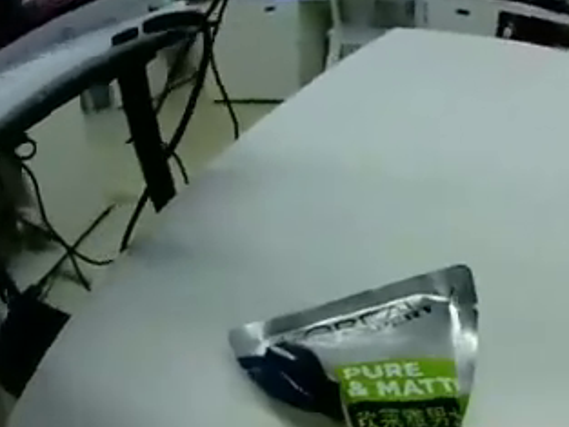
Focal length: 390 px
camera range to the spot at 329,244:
217 mm.
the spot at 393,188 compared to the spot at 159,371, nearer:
The spot at 159,371.
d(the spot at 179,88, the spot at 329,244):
3420 mm.
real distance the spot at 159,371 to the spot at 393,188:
185 mm.
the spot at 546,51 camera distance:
648 mm.
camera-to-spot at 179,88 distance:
3277 mm.
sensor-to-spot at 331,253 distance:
211 mm.
